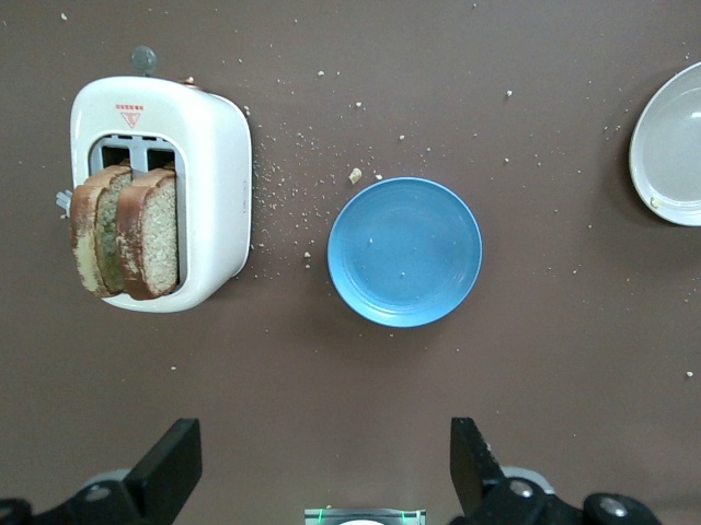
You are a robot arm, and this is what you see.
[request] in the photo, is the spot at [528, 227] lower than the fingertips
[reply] No
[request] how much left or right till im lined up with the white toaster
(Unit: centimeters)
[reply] 16.5 centimeters to the left
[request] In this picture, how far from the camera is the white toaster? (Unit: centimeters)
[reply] About 37.4 centimeters
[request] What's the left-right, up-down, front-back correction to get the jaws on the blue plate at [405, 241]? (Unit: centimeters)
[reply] 7.7 centimeters to the right; 6.2 centimeters up; 40.3 centimeters forward
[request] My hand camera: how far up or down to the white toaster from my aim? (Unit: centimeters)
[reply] 17.1 centimeters up
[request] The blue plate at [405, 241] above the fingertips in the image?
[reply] Yes
